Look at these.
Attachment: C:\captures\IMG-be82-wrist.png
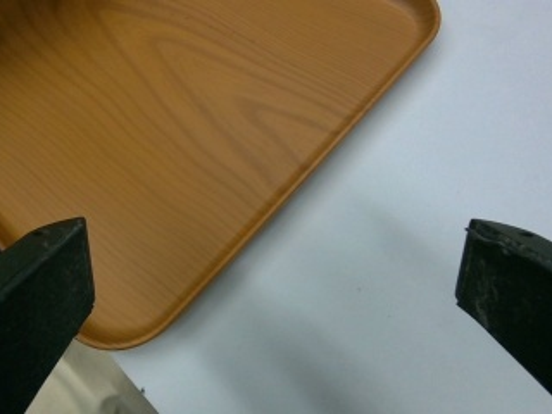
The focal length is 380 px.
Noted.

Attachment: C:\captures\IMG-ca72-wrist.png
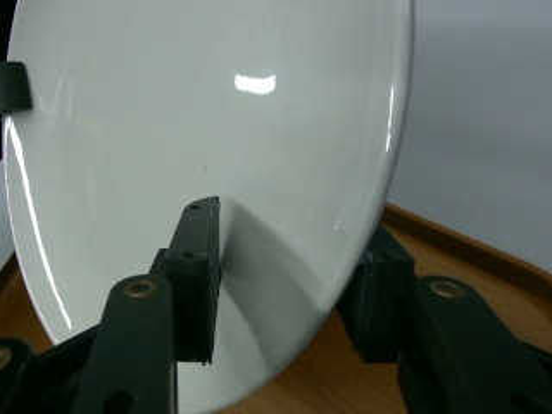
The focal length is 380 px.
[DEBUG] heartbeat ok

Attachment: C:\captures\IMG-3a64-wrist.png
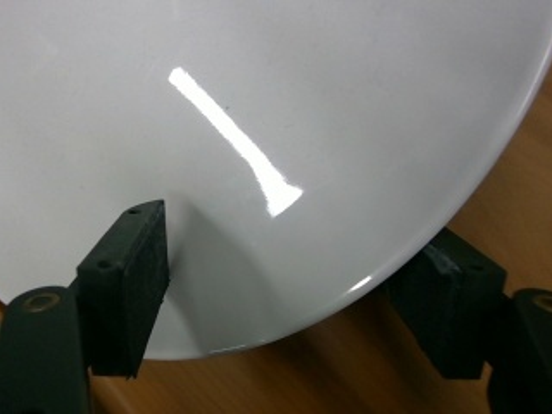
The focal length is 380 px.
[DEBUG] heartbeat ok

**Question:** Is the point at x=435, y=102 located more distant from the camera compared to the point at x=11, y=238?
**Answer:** No

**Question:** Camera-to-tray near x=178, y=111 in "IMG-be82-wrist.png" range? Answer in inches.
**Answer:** 8.3

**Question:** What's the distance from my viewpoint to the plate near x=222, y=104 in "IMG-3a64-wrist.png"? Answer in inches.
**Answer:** 3.8

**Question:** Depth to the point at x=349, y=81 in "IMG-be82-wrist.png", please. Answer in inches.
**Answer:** 8.5

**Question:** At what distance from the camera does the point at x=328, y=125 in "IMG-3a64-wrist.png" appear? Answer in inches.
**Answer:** 3.5

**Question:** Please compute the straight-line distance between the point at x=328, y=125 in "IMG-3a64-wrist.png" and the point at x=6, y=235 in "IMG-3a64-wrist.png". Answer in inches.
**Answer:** 3.9

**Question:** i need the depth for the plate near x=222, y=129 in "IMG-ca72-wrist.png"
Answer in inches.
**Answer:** 4.3

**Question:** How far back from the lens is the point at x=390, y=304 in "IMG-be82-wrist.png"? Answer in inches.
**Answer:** 6.9

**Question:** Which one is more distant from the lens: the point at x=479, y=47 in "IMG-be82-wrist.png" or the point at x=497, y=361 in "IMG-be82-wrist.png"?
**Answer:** point at x=479, y=47 in "IMG-be82-wrist.png"

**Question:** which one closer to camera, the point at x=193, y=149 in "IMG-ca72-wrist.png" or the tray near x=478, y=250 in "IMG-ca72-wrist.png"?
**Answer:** point at x=193, y=149 in "IMG-ca72-wrist.png"

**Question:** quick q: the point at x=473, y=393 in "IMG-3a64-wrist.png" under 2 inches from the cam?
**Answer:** No

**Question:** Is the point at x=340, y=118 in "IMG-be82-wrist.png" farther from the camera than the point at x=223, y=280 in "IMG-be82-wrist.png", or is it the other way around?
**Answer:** point at x=340, y=118 in "IMG-be82-wrist.png"

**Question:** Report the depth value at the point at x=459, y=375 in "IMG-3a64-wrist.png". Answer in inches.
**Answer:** 2.8

